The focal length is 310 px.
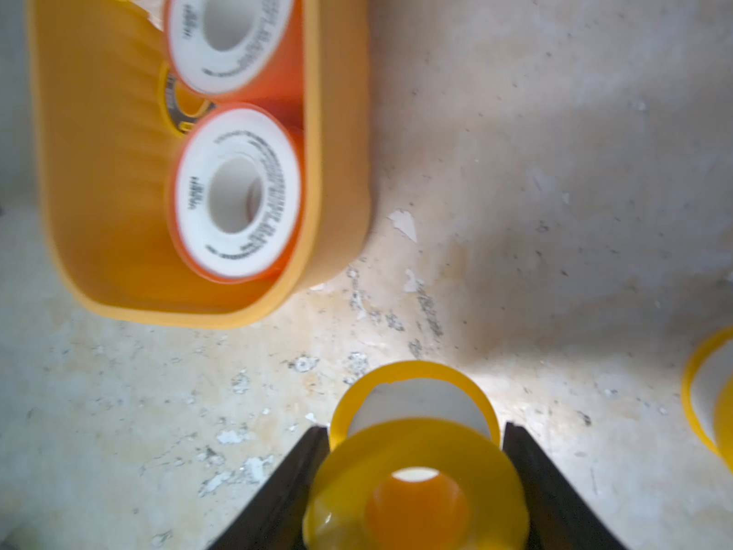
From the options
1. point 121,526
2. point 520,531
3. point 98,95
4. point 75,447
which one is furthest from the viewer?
point 75,447

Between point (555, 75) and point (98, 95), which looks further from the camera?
point (98, 95)

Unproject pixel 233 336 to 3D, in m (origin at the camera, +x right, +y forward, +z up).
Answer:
(-0.087, 0.219, -0.038)

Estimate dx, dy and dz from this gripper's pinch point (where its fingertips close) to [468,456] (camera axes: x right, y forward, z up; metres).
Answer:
(0.010, -0.029, 0.011)

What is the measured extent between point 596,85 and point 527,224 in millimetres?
61

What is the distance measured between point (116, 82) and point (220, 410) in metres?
0.193

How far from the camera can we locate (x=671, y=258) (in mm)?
112

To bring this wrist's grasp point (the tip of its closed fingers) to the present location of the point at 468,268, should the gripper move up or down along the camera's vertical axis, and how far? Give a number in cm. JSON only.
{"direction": "up", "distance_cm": 5.2}

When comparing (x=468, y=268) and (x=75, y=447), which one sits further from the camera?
(x=75, y=447)

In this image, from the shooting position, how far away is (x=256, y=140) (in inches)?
5.10

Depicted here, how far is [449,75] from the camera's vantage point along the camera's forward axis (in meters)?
0.145

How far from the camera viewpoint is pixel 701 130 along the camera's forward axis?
105mm

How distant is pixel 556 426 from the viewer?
0.445ft

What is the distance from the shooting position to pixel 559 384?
5.27 inches

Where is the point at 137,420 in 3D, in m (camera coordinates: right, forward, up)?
(-0.178, 0.268, -0.106)

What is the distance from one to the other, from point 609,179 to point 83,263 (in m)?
0.246

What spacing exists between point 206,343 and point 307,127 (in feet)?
0.590

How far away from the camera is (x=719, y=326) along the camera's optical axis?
0.107m

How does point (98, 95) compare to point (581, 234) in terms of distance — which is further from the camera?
point (98, 95)

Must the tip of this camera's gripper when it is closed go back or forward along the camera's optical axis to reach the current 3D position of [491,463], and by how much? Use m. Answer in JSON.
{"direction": "back", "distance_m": 0.029}

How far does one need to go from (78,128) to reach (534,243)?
0.229 meters

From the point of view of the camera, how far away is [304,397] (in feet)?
0.645

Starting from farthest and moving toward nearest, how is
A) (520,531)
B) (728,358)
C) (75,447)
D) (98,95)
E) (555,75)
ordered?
(75,447), (98,95), (555,75), (728,358), (520,531)

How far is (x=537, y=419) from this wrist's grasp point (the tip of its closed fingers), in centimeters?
8.3

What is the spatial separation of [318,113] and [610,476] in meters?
0.185

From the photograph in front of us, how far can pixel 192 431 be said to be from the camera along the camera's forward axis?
0.796 feet

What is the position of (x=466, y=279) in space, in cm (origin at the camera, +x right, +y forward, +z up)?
(5.1, 14.9, -0.2)
